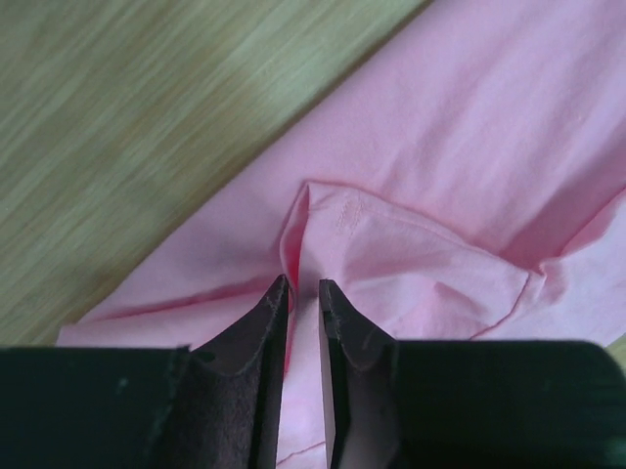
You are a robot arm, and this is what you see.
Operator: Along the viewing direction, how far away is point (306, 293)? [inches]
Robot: 6.3 inches.
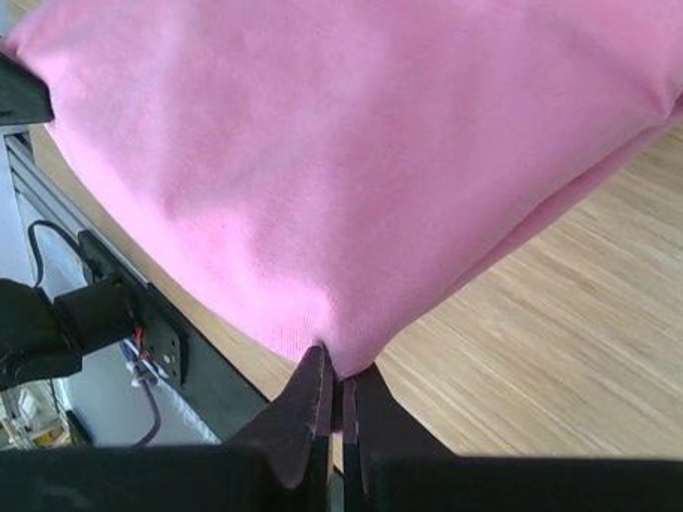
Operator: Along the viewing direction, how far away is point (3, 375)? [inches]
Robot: 19.0 inches.
